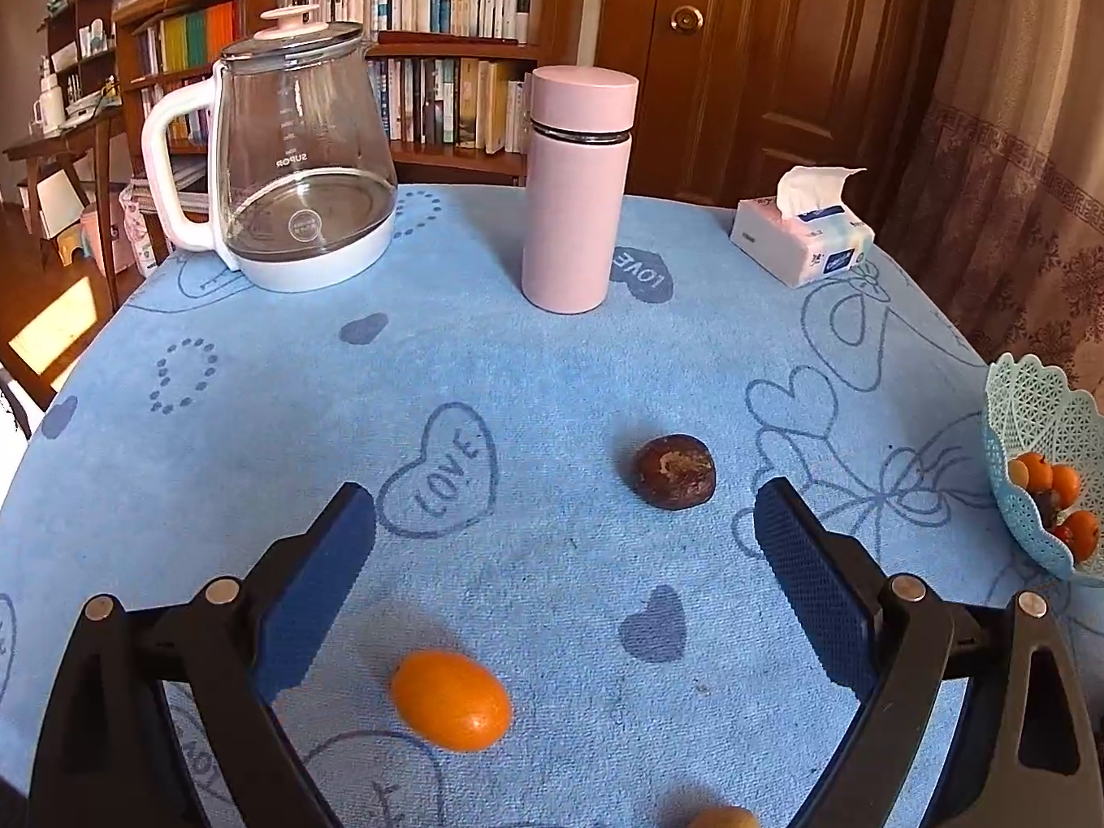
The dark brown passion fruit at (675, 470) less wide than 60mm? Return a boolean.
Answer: True
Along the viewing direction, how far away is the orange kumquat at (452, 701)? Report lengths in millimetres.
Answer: 131mm.
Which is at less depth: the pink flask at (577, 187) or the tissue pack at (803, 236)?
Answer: The pink flask.
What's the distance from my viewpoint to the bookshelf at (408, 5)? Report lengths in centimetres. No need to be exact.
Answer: 90cm.
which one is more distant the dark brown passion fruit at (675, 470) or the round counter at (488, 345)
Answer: The round counter.
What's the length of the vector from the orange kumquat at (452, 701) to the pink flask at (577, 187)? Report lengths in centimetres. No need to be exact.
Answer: 27cm.
